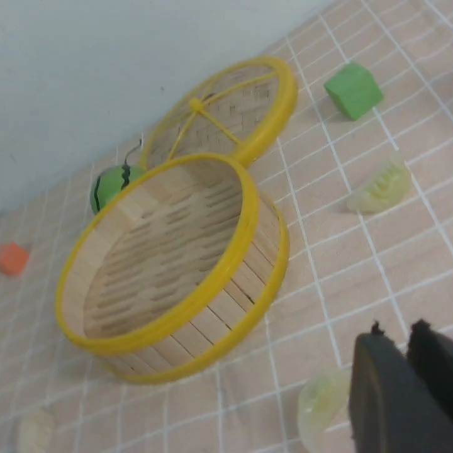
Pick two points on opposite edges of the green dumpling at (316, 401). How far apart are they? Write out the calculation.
Physical span ~ 2.8 cm
Endpoints: (300, 392), (337, 413)
Apparent span = sqrt((337 - 300)**2 + (413 - 392)**2) = 43 px
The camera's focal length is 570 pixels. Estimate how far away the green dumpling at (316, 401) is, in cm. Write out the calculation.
Distance from the camera = focal length * physical span / apparent span = 570 * 2.8 / 43 = 37.1 cm
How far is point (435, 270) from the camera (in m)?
0.395
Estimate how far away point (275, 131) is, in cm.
60.2
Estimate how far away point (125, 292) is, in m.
0.545
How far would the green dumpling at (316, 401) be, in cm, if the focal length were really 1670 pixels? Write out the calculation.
Distance from the camera = focal length * physical span / apparent span = 1670 * 2.8 / 43 = 108.7 cm
